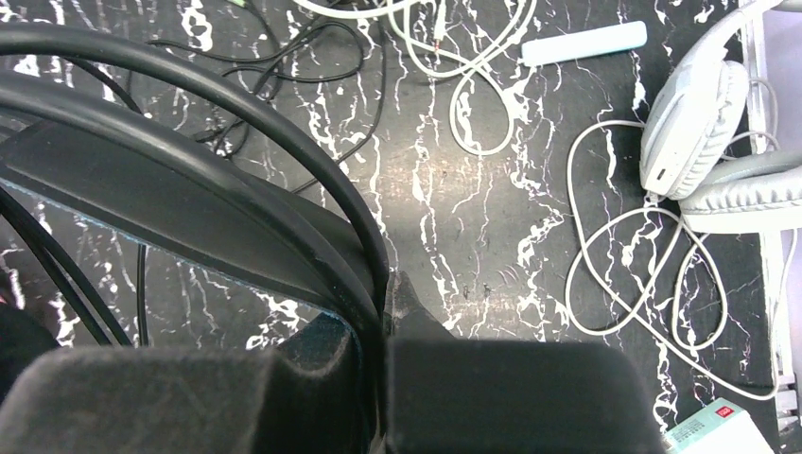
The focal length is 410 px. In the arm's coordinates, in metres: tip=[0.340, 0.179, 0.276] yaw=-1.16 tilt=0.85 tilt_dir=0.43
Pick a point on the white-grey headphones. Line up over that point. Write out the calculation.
White-grey headphones: pixel (739, 196)
Spot straight below the gripper: (394, 242)
Gap right in the picture ≈ 0.288 m
Gap up in the picture ≈ 0.041 m
Picture right, in the arm's axes = (cos(yaw), sin(yaw)) = (cos(-1.16), sin(-1.16)) = (0.399, -0.917)
Picture up, in the arm's axes = (-sin(yaw), cos(yaw)) = (0.917, 0.399)
Move = gap right · picture right + gap up · picture up = 0.288 · (0.399, -0.917) + 0.041 · (0.917, 0.399) = (0.153, -0.248) m
Target = tip + move = (0.340, 0.179) + (0.153, -0.248) = (0.493, -0.069) m
Distance to move = √(0.153² + (-0.248)²) = 0.291 m
Lined up already (within 0.02 m)? 0.291 ≥ 0.02, so no
